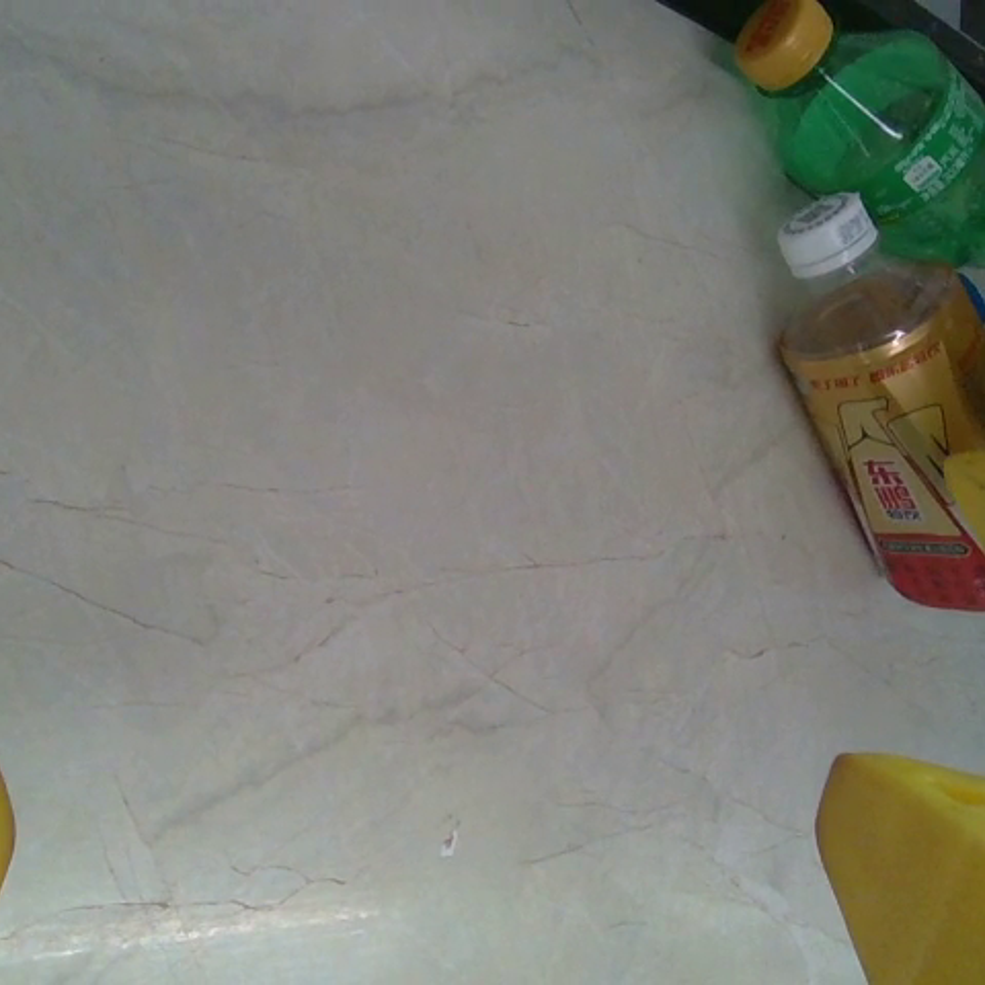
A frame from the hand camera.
In the wrist view, the vertical jog that puts the tool tip in line with the orange cap at x=782, y=42 is 3.6 inches up.
The along-axis distance from the fingertips to the orange cap at x=782, y=42 works out to 10.0 inches.
For alignment with the orange cap at x=782, y=42, the direction of travel is right.
